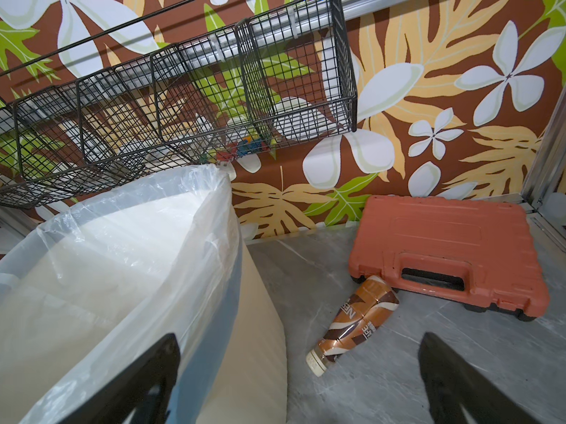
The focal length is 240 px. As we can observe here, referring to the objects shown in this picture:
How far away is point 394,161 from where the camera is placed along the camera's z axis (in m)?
0.471

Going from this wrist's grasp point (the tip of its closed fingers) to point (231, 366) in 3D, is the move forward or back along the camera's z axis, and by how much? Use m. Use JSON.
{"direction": "forward", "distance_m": 0.104}

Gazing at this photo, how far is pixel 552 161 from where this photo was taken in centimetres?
41.9

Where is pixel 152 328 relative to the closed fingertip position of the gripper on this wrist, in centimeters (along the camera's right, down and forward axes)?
(-7.1, 0.6, 3.3)

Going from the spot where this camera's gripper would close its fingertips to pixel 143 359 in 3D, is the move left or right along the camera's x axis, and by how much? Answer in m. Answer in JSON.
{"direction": "left", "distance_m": 0.050}

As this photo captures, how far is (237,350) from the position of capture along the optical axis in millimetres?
212

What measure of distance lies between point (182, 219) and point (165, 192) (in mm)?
37

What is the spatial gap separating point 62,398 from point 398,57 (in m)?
0.476

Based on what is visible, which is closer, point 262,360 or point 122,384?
point 122,384

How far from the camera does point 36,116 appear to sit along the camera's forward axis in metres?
0.439

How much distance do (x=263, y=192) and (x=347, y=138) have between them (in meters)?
0.216

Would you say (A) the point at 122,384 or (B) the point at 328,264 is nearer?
(A) the point at 122,384

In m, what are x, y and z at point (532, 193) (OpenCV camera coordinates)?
(0.522, -0.036, 0.465)

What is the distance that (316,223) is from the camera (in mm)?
594

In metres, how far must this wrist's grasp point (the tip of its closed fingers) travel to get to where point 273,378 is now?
0.254

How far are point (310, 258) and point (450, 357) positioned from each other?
450 millimetres

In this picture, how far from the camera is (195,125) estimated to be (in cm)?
45.8

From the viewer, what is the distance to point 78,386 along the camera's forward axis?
4.19 inches

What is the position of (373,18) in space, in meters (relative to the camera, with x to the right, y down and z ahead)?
(0.130, -0.260, 0.332)

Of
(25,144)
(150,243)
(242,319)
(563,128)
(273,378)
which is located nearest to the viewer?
(242,319)

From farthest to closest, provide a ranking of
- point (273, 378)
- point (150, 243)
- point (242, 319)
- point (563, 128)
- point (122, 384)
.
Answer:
point (563, 128) → point (150, 243) → point (273, 378) → point (242, 319) → point (122, 384)

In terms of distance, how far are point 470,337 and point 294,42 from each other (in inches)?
19.11

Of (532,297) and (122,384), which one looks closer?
(122,384)

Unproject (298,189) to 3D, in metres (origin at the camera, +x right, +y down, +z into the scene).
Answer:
(0.037, -0.047, 0.534)

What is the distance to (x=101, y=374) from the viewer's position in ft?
0.364

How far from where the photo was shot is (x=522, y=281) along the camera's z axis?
0.307 meters

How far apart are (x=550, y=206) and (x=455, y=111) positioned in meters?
0.296
